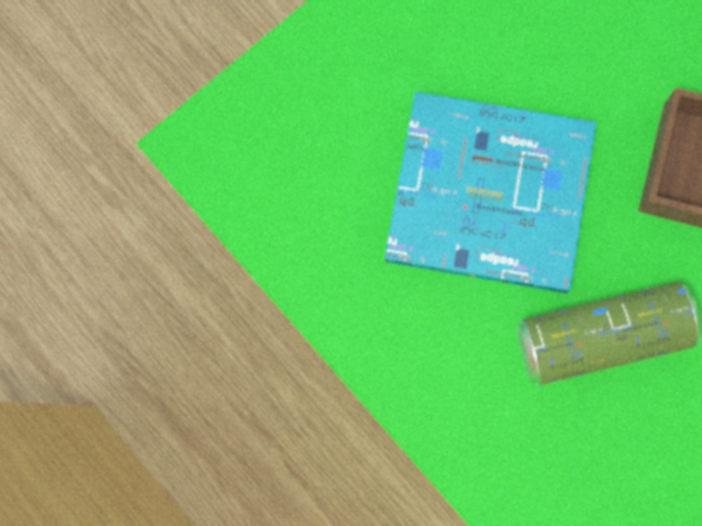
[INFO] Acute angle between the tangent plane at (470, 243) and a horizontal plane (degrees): 0
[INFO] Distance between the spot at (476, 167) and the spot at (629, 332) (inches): 7.1
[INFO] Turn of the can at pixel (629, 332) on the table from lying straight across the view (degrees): 13
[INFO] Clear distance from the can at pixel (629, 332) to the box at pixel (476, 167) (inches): 0.6
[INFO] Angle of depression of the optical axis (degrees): 80
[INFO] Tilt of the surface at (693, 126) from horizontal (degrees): 0
